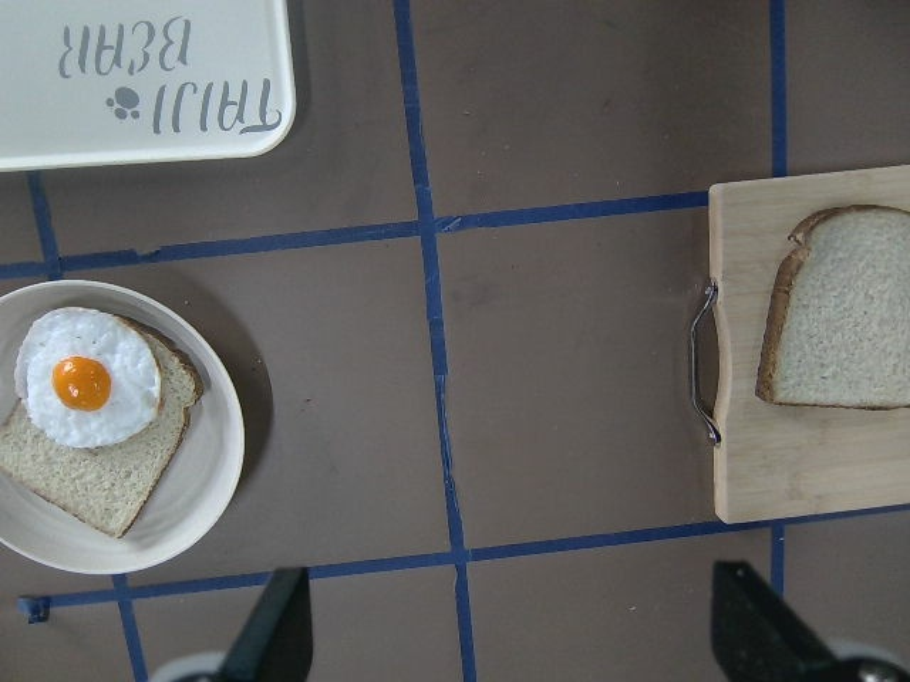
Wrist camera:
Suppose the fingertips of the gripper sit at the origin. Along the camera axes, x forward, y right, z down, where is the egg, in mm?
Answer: [255, -245, -35]
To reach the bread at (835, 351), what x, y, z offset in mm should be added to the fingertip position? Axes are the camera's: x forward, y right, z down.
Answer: [280, 240, -51]
